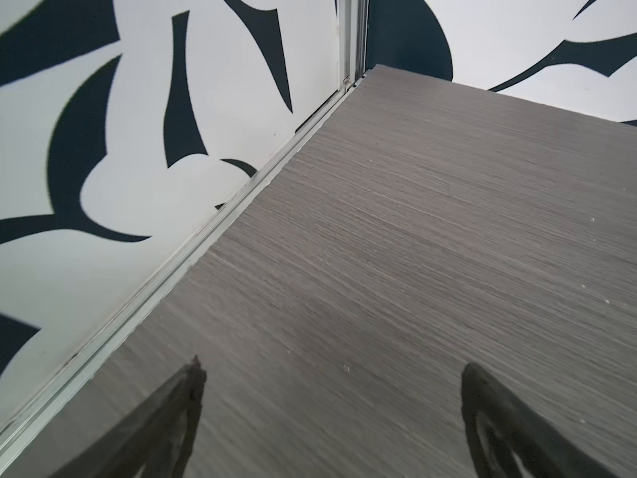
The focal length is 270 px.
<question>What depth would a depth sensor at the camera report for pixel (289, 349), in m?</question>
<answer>~0.182 m</answer>
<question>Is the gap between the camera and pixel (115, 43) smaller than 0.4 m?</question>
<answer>Yes</answer>
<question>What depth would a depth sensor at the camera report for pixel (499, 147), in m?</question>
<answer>~0.279 m</answer>
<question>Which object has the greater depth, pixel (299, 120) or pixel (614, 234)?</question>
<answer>Pixel (299, 120)</answer>
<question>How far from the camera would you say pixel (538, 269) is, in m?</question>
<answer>~0.199 m</answer>
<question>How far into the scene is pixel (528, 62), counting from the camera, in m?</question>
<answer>~0.316 m</answer>
